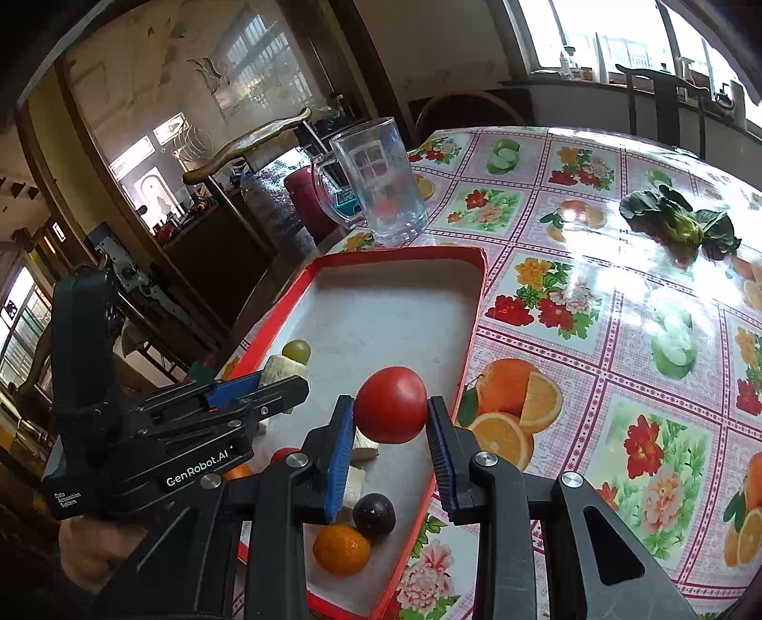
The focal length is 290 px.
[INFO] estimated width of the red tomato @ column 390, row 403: 29 mm
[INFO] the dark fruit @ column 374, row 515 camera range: 140 mm
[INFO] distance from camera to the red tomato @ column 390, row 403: 110 mm
